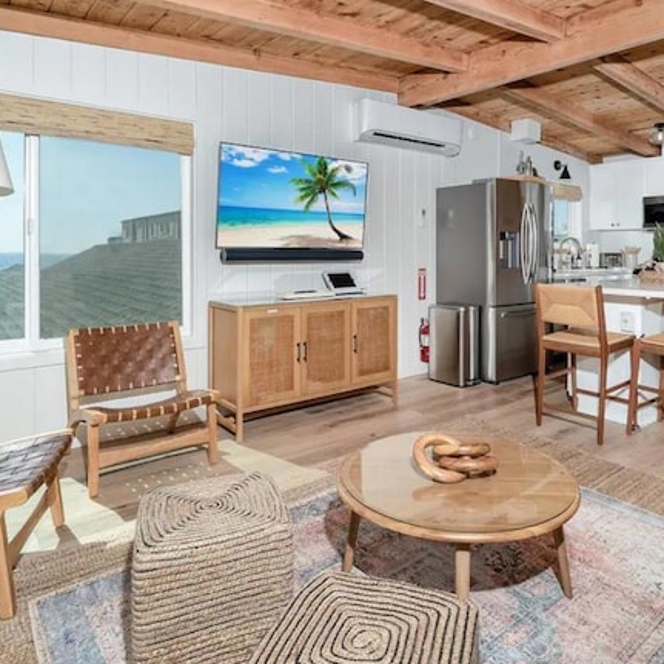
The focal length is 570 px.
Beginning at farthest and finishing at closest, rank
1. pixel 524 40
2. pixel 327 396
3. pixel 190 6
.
pixel 327 396 → pixel 524 40 → pixel 190 6

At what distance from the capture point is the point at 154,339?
132 inches

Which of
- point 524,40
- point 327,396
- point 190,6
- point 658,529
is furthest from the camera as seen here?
point 327,396

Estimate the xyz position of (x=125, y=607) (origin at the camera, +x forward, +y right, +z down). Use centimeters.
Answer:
(187, -64, 87)

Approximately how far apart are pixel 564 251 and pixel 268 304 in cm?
417

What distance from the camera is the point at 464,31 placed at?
3.63 m

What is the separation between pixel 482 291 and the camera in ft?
15.9

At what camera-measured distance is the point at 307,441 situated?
350cm

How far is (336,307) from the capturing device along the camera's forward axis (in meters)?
4.00

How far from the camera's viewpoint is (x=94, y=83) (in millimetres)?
3420

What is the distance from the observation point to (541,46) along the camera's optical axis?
3576 mm

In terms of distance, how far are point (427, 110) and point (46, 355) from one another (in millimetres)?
3560

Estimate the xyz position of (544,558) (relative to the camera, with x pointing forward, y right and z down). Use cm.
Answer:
(204, 78, 82)

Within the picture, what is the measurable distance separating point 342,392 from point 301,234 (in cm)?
121

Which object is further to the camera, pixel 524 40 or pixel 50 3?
pixel 524 40

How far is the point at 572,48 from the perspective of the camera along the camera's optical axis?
338cm

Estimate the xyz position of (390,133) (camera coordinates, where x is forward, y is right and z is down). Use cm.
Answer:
(452, 48, -162)

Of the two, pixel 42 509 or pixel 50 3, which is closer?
pixel 42 509

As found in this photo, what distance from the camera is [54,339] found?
3540 millimetres

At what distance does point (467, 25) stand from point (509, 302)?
231 cm

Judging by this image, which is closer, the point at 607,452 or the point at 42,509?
the point at 42,509

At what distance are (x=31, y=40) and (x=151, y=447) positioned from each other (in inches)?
92.1

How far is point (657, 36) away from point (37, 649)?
390 cm
